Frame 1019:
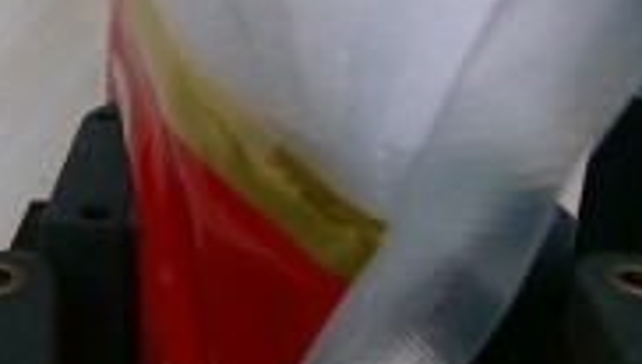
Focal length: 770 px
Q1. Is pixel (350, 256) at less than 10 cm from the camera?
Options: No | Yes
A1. Yes

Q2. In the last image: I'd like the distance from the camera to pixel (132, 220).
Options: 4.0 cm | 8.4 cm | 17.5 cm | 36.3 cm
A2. 8.4 cm

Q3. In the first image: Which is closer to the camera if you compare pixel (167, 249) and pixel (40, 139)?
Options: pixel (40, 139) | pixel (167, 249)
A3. pixel (167, 249)

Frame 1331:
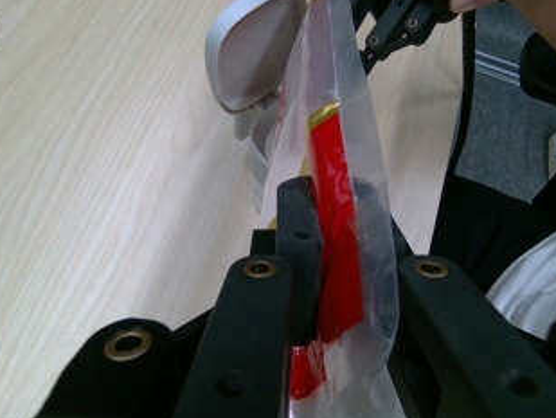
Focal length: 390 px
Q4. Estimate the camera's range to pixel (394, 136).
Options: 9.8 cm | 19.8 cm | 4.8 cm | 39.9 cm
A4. 39.9 cm

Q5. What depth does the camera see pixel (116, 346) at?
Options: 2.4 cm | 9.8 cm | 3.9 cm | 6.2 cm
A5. 6.2 cm

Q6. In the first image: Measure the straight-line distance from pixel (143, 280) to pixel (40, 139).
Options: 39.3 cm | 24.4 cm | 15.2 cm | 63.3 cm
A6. 15.2 cm

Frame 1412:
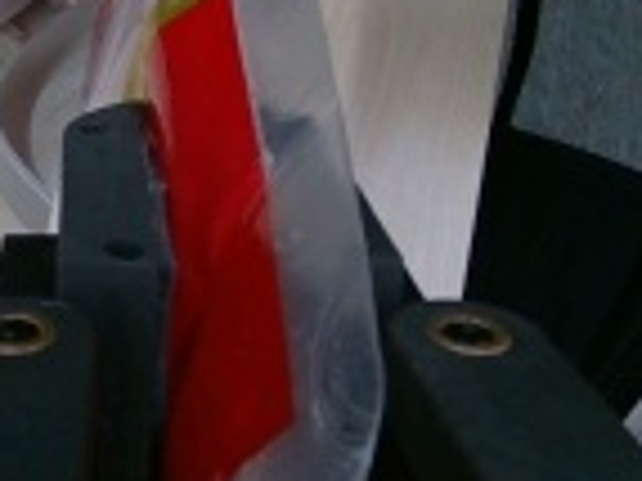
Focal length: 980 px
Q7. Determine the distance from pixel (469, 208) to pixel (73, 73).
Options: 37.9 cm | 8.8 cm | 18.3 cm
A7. 18.3 cm

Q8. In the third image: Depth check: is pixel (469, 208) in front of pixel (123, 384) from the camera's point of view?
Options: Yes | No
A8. No

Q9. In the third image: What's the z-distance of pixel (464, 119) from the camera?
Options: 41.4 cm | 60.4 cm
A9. 41.4 cm

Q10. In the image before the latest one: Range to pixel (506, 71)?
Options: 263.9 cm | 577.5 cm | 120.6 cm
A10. 120.6 cm

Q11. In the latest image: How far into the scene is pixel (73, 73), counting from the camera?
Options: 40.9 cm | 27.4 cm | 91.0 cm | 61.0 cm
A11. 27.4 cm

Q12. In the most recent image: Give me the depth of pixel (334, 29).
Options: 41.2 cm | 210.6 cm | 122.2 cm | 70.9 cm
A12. 41.2 cm

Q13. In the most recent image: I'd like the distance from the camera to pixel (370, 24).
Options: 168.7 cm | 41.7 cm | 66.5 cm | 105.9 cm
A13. 41.7 cm

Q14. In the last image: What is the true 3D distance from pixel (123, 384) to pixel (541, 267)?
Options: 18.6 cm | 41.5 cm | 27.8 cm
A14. 41.5 cm

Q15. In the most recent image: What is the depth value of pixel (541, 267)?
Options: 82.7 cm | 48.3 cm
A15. 48.3 cm

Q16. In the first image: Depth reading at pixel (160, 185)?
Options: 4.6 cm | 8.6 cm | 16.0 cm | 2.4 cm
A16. 8.6 cm

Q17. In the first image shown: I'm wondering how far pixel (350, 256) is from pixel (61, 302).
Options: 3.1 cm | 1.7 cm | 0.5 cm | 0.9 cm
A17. 3.1 cm

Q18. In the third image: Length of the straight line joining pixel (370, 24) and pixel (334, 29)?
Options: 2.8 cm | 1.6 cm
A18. 1.6 cm

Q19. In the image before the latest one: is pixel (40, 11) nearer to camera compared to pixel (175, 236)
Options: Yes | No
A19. No

